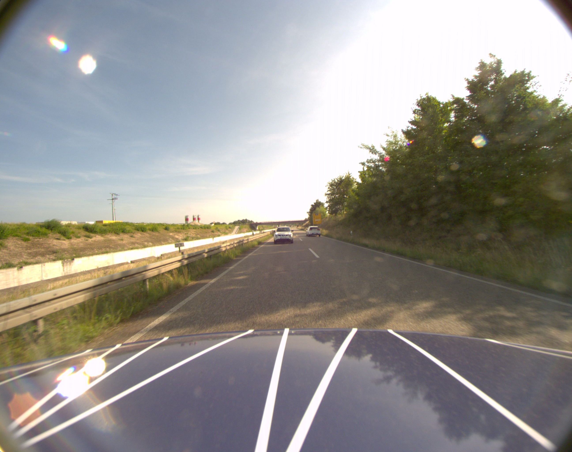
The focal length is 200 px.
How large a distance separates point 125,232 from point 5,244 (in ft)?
88.0

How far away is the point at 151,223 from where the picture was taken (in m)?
76.2

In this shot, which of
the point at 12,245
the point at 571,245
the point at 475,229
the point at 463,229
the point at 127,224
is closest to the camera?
the point at 571,245

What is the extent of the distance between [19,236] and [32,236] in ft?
5.90

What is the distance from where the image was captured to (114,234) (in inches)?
2118

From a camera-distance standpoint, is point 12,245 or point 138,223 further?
point 138,223

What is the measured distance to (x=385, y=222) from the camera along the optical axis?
20.4 meters

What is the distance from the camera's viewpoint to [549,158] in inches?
334

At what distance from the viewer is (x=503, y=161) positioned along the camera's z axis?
959 cm

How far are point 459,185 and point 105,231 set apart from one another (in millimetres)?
69943

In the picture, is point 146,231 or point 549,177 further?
point 146,231

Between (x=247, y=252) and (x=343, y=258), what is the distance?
6.59 meters

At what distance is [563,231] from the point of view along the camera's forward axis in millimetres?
7294

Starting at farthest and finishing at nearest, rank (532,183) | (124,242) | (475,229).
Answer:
1. (124,242)
2. (475,229)
3. (532,183)

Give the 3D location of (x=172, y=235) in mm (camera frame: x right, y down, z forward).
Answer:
(-42955, 2687, 75495)

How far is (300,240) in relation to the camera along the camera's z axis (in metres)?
23.0

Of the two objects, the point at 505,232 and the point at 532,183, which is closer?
the point at 532,183

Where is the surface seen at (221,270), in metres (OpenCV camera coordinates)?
(-2.65, 1.70, 8.17)

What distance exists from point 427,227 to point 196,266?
15129 mm

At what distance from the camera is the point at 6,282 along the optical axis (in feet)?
71.7

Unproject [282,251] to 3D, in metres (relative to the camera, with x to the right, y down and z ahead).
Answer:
(-0.32, 1.55, 13.63)

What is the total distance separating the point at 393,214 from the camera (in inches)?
698

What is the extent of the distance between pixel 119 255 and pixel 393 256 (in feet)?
146
